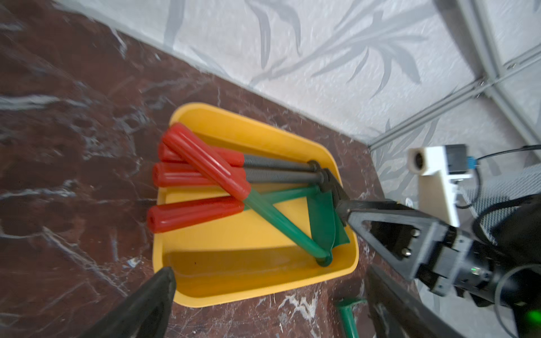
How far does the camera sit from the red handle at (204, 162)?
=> 21.2 centimeters
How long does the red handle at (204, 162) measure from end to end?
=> 11.3 centimeters
